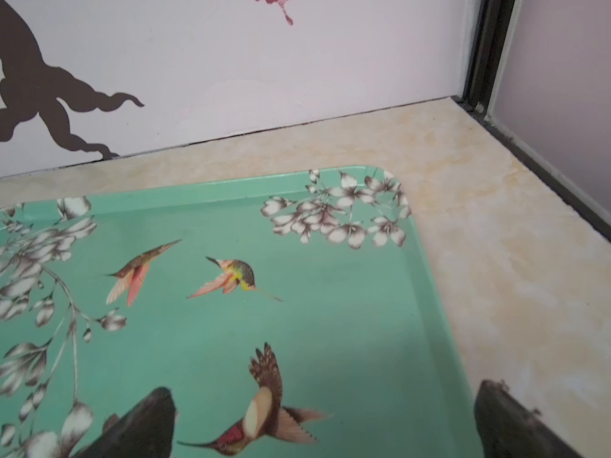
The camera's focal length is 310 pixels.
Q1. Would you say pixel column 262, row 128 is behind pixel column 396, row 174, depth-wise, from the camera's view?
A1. Yep

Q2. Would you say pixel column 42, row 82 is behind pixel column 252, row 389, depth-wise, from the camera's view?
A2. Yep

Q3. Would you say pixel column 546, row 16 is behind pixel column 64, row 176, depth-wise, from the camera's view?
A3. Nope

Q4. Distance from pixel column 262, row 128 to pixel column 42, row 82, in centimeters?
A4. Roughly 29.1 cm

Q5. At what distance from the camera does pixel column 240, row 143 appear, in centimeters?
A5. Roughly 42.8 cm

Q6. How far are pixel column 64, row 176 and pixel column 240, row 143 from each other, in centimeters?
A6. Roughly 23.8 cm

